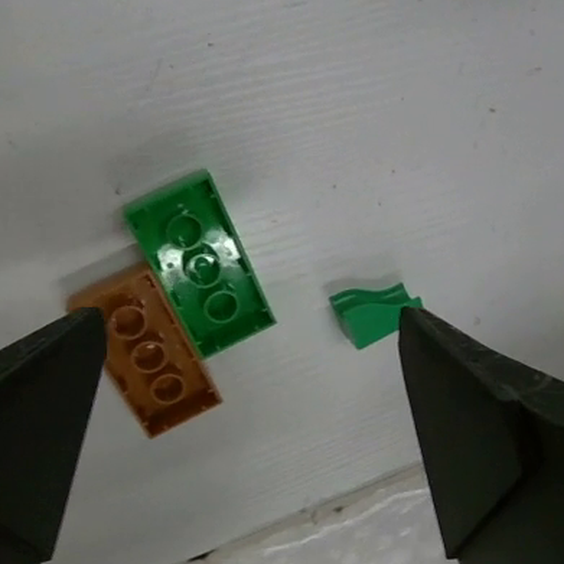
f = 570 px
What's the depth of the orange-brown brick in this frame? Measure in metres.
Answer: 0.21 metres
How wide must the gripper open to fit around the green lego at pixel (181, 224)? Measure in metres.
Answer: 0.03 metres
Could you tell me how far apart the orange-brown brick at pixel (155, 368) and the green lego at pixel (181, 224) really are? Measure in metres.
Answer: 0.06 metres
